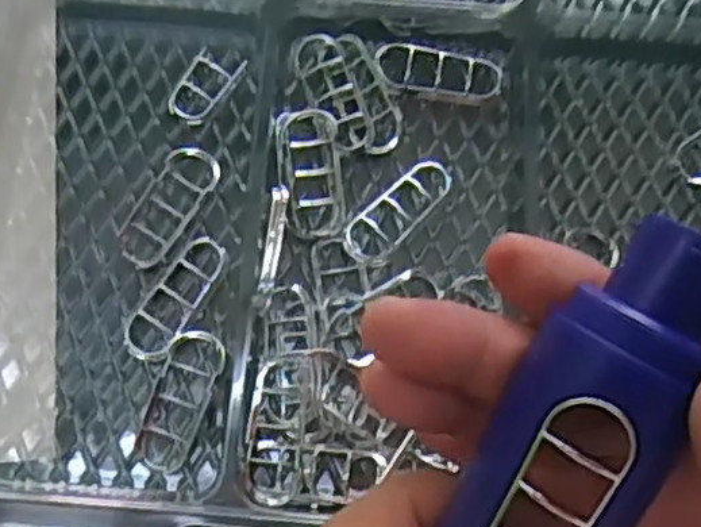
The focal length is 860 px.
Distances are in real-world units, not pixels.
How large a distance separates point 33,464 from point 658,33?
1.015 ft

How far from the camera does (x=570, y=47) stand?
36.8cm

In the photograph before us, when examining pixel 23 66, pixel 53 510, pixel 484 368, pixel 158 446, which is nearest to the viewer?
pixel 484 368

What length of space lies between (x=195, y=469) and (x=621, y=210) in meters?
0.197

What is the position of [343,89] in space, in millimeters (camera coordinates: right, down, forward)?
(-3, -71, 351)

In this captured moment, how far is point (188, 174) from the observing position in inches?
13.48

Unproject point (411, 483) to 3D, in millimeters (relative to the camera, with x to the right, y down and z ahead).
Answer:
(15, 55, 216)

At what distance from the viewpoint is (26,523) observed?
0.281 meters

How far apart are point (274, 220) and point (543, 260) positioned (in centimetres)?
13.7

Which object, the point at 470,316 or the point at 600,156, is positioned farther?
the point at 600,156

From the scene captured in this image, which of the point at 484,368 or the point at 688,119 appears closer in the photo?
the point at 484,368

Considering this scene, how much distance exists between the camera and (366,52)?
35.2 cm

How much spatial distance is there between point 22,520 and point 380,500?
139 mm

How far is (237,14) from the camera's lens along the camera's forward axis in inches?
14.21

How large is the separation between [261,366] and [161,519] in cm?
6.4

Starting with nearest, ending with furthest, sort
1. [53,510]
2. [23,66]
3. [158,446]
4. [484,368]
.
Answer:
[484,368] → [53,510] → [158,446] → [23,66]

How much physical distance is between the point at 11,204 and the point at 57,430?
92 mm

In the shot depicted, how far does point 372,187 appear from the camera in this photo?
352mm

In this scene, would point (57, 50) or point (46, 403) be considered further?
point (57, 50)

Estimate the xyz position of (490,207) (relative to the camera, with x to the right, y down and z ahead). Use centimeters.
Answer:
(5.6, -2.3, 34.7)

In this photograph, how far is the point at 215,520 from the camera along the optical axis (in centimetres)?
29.0

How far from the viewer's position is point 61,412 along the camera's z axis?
0.320 m

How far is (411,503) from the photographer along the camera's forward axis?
0.695ft
